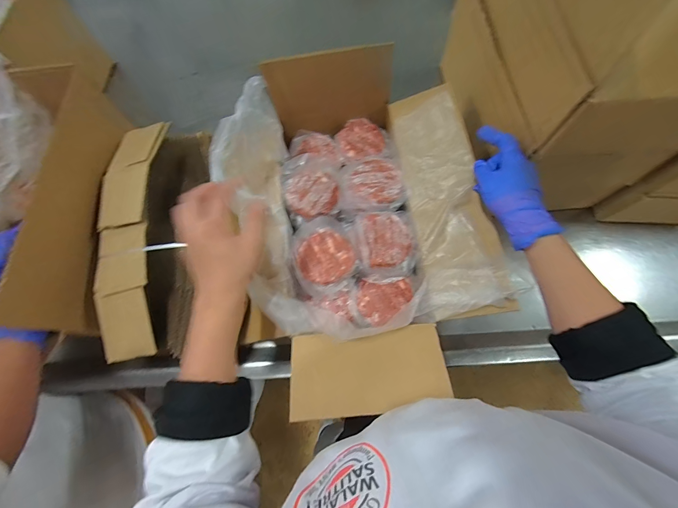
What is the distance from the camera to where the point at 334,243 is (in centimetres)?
47.3

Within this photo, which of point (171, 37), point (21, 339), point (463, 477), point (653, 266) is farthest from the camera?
point (171, 37)

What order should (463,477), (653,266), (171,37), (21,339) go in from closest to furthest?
(463,477) < (21,339) < (653,266) < (171,37)

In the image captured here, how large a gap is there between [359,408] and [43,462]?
44.6 centimetres

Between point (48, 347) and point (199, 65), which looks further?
point (199, 65)

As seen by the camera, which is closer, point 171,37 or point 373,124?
point 373,124

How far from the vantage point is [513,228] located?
365 mm

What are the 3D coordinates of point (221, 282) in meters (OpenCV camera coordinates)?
(-0.126, 0.030, 0.311)

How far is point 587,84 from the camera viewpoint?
294 millimetres

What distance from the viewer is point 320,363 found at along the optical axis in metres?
0.391

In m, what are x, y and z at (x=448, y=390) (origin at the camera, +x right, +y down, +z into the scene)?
(0.138, 0.172, 0.367)

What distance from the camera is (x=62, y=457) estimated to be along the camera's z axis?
426 millimetres

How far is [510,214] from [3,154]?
0.780 metres

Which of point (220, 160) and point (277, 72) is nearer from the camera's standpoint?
point (220, 160)

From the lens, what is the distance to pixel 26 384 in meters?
0.366

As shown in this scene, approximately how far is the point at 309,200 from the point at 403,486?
40.0 centimetres

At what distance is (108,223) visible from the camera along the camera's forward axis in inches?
17.50

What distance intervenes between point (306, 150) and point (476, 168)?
0.312 metres

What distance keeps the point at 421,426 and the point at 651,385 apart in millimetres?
228

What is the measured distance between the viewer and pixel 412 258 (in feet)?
1.520

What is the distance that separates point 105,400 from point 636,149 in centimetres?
96.1

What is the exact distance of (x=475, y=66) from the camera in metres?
0.466

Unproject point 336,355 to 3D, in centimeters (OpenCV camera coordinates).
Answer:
(-0.4, 13.8, 39.3)
